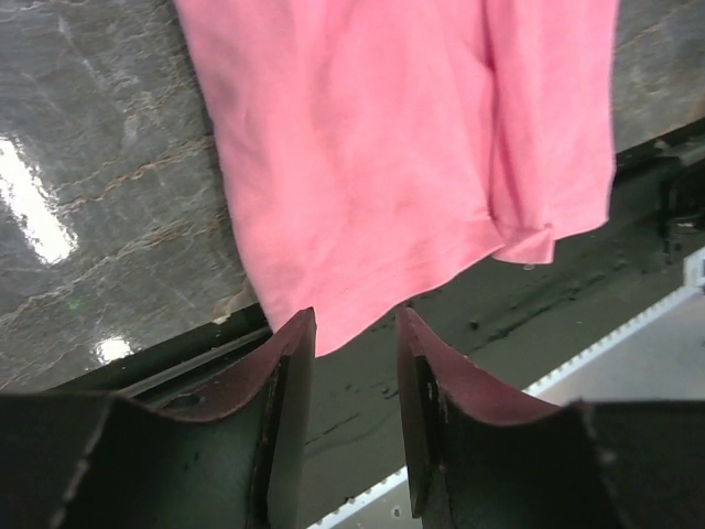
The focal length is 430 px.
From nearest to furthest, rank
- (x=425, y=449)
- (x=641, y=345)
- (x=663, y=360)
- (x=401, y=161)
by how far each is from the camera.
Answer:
(x=425, y=449) < (x=401, y=161) < (x=641, y=345) < (x=663, y=360)

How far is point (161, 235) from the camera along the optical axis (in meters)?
0.17

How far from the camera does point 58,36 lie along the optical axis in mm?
144

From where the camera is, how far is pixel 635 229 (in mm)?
313

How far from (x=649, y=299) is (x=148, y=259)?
36.1cm

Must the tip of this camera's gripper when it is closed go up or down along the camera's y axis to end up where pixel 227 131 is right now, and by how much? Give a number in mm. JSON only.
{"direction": "up", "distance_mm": 70}

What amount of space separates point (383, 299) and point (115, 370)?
0.408 ft

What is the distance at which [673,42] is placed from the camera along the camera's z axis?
0.934 ft

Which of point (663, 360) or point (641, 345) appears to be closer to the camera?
point (641, 345)

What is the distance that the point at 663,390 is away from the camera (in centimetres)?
39.8

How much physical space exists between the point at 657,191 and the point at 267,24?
302 millimetres

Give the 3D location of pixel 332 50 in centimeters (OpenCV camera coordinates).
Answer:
(-1.1, -8.8, 17.5)

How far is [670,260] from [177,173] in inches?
14.31

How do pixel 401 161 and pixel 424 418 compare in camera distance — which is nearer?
pixel 424 418

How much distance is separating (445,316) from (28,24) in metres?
0.22

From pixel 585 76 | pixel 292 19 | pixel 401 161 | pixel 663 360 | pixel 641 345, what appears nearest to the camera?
pixel 292 19

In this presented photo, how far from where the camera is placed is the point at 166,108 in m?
0.16

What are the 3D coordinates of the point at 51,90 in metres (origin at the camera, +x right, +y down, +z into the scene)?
(-0.106, -0.060, 0.146)

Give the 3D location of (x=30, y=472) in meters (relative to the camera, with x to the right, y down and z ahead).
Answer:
(-0.024, 0.015, 0.031)

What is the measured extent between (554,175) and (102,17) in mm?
228

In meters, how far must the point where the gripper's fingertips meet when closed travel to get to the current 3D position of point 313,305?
0.05

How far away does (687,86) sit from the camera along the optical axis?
303 millimetres

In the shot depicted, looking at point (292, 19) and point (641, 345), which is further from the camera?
point (641, 345)

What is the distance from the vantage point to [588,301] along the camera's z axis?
307 mm

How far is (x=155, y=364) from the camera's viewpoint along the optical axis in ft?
0.61

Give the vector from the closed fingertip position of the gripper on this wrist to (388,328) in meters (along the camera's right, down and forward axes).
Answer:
(0.018, 0.016, 0.088)

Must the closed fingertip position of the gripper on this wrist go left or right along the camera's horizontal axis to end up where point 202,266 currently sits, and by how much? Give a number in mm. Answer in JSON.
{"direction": "left", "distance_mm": 65}
